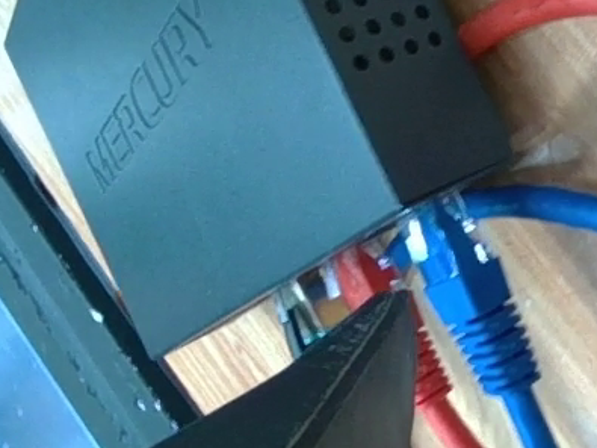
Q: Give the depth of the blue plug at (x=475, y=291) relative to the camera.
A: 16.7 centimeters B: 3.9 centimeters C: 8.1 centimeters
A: A
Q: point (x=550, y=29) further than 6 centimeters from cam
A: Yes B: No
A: A
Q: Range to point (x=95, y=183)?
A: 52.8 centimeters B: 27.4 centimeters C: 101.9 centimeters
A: B
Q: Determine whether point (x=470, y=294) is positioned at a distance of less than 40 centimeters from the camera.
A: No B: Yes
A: B
